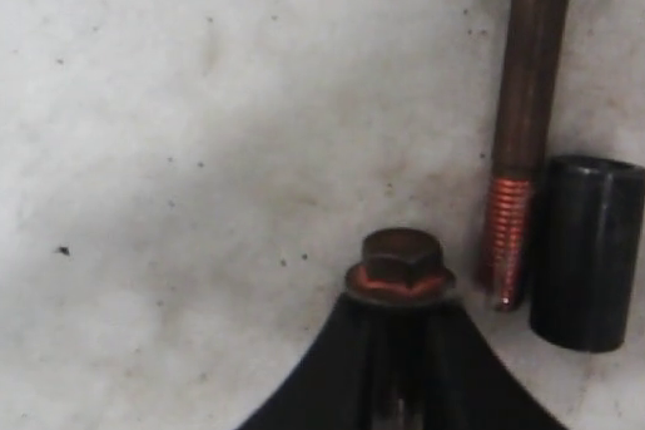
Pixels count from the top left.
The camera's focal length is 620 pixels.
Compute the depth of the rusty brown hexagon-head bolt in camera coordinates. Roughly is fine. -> 110 millimetres
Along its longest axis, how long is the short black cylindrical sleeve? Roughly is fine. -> 36 millimetres
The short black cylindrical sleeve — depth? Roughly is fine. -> 111 millimetres
